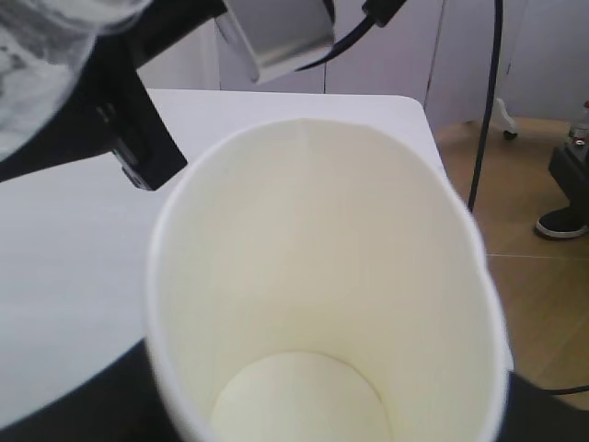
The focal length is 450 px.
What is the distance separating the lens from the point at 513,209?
1.48 m

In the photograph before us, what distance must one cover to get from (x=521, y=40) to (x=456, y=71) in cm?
30.8

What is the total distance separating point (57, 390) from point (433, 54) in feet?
5.37

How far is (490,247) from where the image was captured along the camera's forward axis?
132.9 centimetres

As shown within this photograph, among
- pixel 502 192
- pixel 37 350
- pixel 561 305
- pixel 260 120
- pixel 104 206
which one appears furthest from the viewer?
pixel 502 192

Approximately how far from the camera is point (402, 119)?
0.49 m

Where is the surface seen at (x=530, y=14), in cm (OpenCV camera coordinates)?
(86.6, -70.4, 167.7)

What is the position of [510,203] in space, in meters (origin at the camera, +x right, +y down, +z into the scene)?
(0.712, -0.007, 1.505)

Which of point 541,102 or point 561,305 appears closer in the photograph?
point 561,305

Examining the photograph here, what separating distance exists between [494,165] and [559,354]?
0.84 meters

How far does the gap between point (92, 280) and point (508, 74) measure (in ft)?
6.21

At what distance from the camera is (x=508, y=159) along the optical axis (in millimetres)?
1732

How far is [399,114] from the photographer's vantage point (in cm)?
49.9

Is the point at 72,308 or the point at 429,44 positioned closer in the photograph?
the point at 72,308

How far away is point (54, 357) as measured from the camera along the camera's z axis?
0.824 feet

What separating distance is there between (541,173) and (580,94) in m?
0.48

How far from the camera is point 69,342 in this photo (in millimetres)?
259

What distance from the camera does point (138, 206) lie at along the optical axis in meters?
0.36

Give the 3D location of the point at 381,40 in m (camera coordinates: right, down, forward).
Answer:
(0.298, -0.570, 1.564)

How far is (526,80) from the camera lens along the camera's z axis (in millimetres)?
1827

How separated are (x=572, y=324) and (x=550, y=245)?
30.0 centimetres

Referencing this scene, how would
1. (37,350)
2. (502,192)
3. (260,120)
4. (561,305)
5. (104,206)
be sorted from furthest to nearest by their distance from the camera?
(502,192) → (561,305) → (260,120) → (104,206) → (37,350)

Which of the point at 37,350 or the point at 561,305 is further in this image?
the point at 561,305
